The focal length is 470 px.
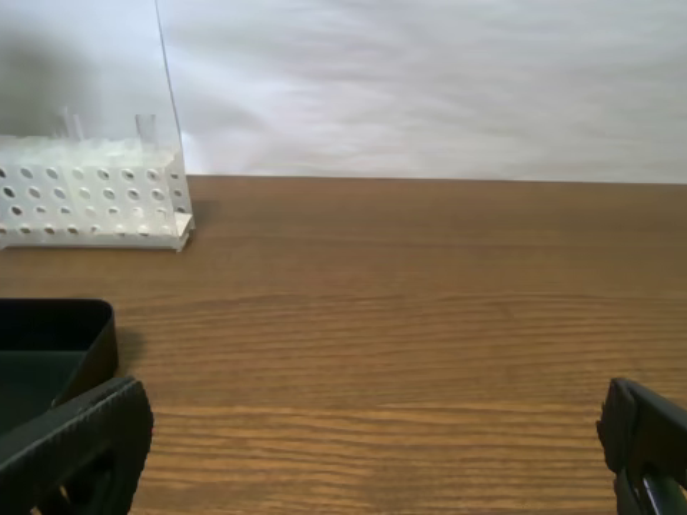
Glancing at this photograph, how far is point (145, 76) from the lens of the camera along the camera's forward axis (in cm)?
56.8

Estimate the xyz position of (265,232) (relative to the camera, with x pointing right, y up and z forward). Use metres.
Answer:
(-0.081, 0.026, 0.502)

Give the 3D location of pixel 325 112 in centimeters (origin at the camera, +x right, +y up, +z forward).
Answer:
(-2.1, 18.1, 58.7)

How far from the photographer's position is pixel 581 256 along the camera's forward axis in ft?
1.522

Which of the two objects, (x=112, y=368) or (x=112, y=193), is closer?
(x=112, y=368)

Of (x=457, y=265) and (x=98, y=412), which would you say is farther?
(x=457, y=265)

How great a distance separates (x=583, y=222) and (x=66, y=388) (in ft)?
1.683

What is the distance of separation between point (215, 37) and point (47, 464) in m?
0.559

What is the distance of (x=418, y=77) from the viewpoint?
22.09 inches

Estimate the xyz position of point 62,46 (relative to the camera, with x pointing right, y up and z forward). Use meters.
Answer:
(-0.318, 0.240, 0.553)

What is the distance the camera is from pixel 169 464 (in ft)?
0.895

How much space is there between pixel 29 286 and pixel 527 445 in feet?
1.375

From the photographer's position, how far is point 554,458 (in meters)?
0.271

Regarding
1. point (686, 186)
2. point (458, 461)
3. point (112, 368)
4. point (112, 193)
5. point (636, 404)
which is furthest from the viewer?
point (686, 186)

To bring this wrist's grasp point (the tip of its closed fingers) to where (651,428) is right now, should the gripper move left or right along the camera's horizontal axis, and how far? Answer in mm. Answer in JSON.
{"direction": "right", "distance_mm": 46}

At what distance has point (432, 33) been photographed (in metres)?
0.533

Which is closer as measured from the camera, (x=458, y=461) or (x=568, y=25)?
(x=458, y=461)

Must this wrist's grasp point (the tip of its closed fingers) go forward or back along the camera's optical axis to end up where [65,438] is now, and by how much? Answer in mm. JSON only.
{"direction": "back", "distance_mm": 21}

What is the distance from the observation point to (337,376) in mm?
329

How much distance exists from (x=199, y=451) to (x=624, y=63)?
60.0 cm

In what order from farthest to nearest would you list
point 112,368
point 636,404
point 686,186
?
1. point 686,186
2. point 112,368
3. point 636,404

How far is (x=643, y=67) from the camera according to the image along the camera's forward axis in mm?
537

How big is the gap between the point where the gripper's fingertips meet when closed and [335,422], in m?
0.210

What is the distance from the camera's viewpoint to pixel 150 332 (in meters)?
0.369

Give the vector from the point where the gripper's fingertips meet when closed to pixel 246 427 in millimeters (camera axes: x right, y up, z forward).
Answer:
(-66, -74, 195)

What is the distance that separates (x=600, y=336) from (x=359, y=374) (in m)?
0.197

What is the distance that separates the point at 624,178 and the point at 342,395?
0.531 meters
